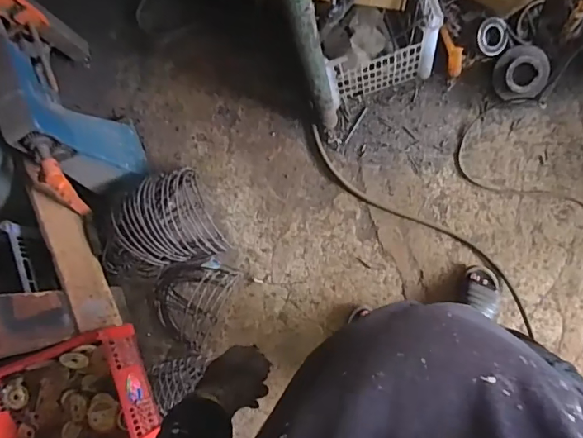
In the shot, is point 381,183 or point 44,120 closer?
point 44,120

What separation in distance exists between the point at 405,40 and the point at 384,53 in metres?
0.060

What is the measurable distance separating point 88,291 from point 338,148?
30.53 inches

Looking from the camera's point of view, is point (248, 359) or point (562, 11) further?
point (562, 11)

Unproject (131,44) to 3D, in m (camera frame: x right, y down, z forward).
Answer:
(-0.479, -0.518, 1.514)

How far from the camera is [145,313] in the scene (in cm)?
141.7

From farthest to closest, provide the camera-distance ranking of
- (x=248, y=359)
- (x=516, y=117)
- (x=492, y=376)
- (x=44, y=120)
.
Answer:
(x=516, y=117)
(x=44, y=120)
(x=248, y=359)
(x=492, y=376)

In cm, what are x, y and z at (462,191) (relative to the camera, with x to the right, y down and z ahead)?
(46.2, -7.1, 129.6)

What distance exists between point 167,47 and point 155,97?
150 mm

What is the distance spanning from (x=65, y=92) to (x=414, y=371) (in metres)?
1.515

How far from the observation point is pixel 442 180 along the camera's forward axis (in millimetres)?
1311

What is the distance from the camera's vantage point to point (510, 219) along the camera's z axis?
4.171 ft

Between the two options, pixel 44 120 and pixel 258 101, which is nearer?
pixel 44 120

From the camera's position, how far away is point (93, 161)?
4.125 ft

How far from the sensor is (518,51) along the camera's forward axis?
125.1 cm

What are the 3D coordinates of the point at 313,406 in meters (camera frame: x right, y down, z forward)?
(0.015, 0.124, 0.306)

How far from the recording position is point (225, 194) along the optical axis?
141.3 centimetres

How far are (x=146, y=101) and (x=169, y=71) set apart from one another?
115mm

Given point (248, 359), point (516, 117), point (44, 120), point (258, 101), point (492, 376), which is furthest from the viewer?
point (258, 101)

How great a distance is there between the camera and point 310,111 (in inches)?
54.42

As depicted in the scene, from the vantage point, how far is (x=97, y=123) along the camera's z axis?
1.336m

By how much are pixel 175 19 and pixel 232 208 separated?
22.68 inches

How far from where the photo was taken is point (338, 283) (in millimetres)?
1334
